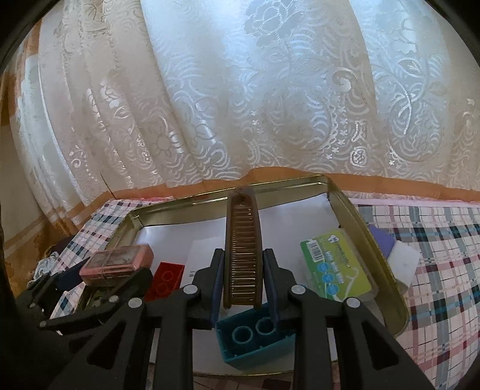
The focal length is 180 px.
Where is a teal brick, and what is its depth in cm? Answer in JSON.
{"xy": [255, 339], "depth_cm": 9.2}
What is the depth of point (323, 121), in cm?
19.3
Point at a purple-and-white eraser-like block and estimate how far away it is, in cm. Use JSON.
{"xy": [396, 255], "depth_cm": 13.0}
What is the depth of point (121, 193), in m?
0.40
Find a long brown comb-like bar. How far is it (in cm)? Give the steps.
Pixel: (244, 249)
Opposite edges: (225, 247), (262, 247)
Size in the image = 262 - 225 = 37 px
Real size ≈ 2.4 cm
Distance from the camera = focal length × real size / size in the image = 180 × 2.4 / 37 = 11.7 cm
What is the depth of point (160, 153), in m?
0.28
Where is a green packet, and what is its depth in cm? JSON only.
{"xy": [336, 264], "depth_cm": 13.5}
